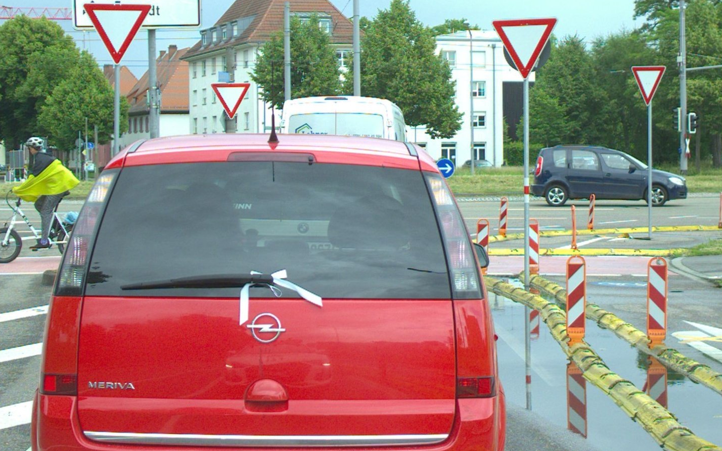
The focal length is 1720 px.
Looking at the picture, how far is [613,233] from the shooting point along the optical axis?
33.8 meters

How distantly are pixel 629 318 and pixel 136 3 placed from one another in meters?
7.72

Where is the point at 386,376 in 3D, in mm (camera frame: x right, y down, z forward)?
(85, 492, 5630)

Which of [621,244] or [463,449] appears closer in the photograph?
[463,449]

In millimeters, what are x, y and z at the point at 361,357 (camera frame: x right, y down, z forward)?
(3, 428, 5618)

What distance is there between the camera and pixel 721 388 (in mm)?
11645

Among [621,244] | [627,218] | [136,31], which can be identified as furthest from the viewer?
[627,218]

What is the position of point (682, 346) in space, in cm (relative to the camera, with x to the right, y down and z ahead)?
(267, 100, 1432)

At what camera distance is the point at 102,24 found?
24.6 meters

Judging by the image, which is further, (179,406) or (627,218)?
(627,218)

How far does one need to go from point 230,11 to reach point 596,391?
1283 centimetres

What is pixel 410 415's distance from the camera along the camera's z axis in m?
5.63

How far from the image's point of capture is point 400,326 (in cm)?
566

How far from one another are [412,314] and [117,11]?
15.6m

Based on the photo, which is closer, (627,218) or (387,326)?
(387,326)

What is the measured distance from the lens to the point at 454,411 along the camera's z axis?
5.72 meters

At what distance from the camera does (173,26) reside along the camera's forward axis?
2482cm

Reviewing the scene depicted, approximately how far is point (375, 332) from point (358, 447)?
1.23 ft

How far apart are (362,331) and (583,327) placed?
836cm

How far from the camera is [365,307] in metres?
5.78

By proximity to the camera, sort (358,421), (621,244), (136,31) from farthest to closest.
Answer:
(621,244)
(136,31)
(358,421)

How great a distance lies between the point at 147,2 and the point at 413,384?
19697 millimetres

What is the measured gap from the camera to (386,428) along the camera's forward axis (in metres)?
5.63
